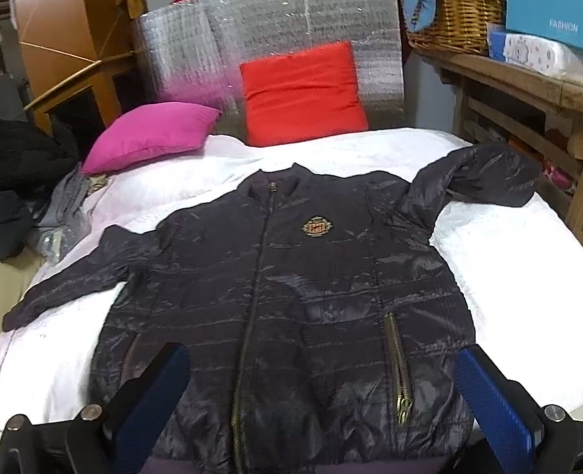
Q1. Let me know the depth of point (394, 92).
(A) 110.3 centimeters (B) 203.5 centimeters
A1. A

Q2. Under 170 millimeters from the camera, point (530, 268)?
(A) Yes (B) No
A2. B

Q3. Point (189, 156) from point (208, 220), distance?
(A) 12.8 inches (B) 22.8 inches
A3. A

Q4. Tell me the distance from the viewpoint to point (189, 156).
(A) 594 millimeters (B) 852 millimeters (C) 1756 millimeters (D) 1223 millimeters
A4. B

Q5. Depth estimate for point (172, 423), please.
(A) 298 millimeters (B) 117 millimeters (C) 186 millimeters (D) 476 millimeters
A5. A

